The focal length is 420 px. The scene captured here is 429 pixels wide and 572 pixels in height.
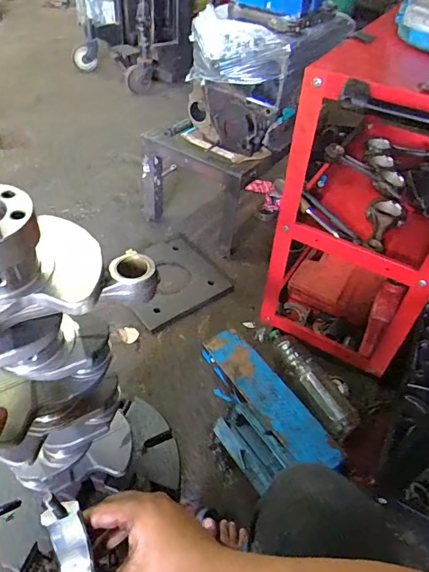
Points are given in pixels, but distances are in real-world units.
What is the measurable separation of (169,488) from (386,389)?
61.8cm

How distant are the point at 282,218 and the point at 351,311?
1.239ft

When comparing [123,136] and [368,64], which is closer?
[368,64]

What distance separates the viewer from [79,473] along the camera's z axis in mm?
582

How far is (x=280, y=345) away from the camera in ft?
3.578

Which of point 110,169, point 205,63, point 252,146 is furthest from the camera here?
point 110,169

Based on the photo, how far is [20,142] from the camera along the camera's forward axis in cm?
181.9

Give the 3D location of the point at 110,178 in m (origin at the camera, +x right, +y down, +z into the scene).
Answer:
(-0.427, -0.443, 1.716)

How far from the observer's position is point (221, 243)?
137.7 centimetres

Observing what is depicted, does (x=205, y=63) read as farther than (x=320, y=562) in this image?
Yes

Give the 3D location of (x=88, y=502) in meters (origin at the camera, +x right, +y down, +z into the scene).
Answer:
(-0.195, 0.335, 0.646)

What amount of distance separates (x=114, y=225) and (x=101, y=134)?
603 mm

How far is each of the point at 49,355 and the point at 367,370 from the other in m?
0.842

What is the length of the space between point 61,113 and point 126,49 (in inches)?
21.51

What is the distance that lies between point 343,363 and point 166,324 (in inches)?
19.31

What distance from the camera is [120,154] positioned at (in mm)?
1771

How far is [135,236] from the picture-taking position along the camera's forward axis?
4.765ft

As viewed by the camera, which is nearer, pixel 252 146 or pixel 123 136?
pixel 252 146

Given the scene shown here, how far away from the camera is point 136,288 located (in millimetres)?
383

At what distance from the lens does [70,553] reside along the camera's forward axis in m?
0.337

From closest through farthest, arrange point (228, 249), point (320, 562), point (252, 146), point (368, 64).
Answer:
point (320, 562), point (368, 64), point (252, 146), point (228, 249)

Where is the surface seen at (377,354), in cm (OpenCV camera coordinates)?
(39.8, 16.6, 101.3)

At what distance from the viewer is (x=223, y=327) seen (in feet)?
3.932
